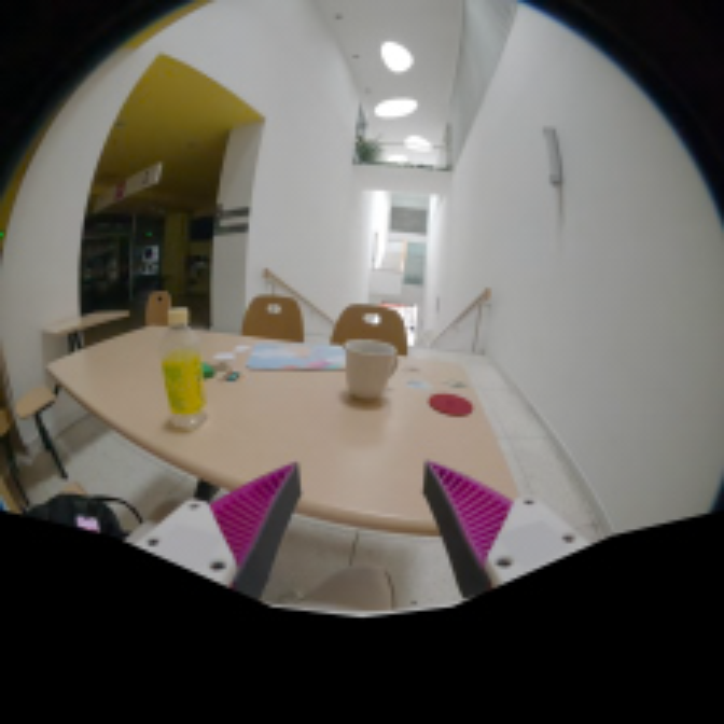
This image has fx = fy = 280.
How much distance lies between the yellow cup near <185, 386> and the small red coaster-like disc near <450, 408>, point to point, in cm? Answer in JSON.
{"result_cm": 45.1}
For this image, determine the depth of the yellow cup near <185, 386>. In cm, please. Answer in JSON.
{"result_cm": 34.5}
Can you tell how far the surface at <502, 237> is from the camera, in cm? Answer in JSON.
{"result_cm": 318.8}
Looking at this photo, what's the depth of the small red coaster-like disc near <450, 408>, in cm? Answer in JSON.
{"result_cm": 50.8}
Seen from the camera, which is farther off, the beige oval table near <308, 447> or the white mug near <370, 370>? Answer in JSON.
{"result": "white mug"}
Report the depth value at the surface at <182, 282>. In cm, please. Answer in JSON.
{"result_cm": 754.7}
